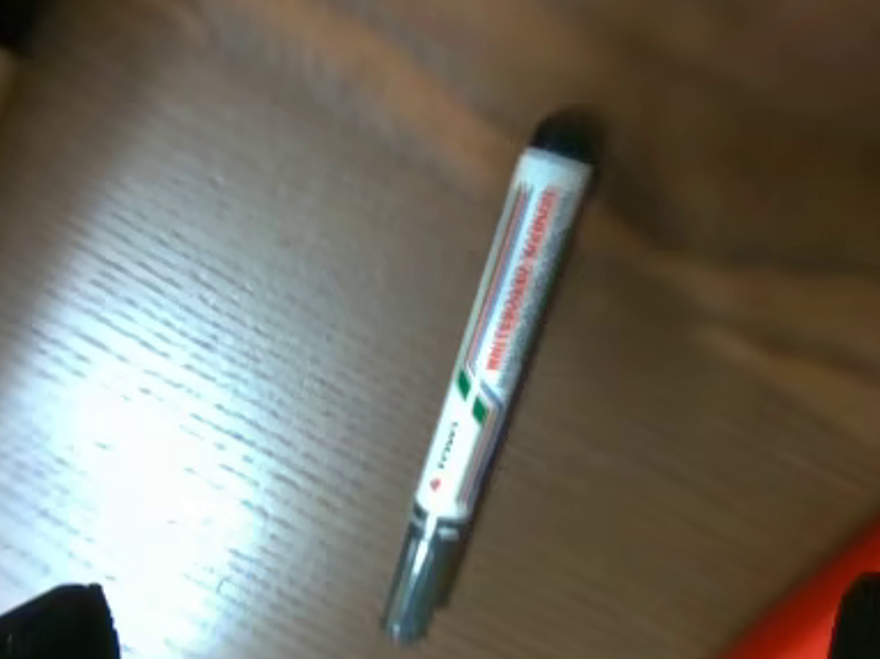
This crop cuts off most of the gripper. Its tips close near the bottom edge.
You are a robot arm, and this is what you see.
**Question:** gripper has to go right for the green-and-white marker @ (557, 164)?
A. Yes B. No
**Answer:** A.

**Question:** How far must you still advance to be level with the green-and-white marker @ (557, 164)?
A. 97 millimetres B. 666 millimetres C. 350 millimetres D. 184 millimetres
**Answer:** A.

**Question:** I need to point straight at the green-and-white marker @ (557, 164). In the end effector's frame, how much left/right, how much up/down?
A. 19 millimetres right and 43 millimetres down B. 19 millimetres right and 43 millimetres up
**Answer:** B.

